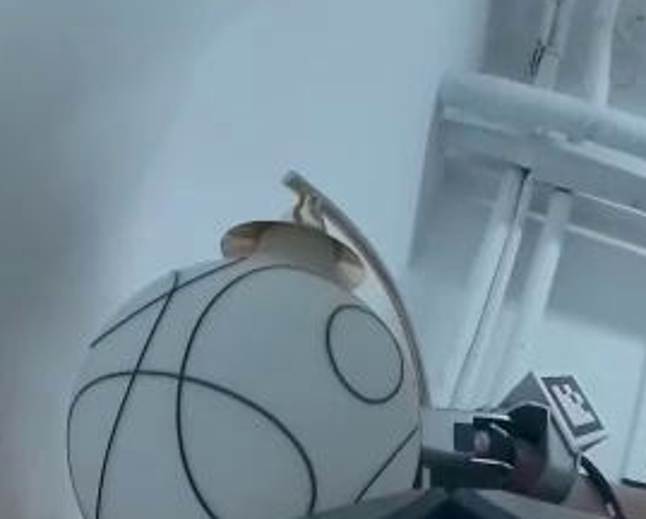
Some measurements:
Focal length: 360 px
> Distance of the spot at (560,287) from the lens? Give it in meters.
Approximately 1.182 meters.
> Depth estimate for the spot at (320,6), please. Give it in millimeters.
521 millimeters, roughly.
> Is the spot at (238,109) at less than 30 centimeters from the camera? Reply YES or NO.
NO
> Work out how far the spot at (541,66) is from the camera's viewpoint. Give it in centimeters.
134.3 centimeters or so.
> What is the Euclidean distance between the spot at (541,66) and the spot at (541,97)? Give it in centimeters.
It comes to 59.1 centimeters.
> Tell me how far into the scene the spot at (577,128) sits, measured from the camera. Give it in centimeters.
Approximately 92.2 centimeters.
